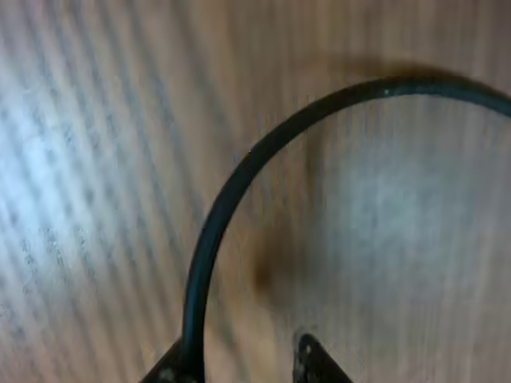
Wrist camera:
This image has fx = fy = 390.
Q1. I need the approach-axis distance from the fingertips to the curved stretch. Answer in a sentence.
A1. Moving straight along its axis, the tool tip reaches the level of the curved stretch after 2.9 cm.

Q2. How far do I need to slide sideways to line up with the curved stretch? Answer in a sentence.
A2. With respect to the gripper tips, the lateral displacement of the curved stretch is 5.1 cm right.

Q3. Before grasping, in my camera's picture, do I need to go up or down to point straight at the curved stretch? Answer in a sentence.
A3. In this camera frame, the fingers aim at the curved stretch once they move up.

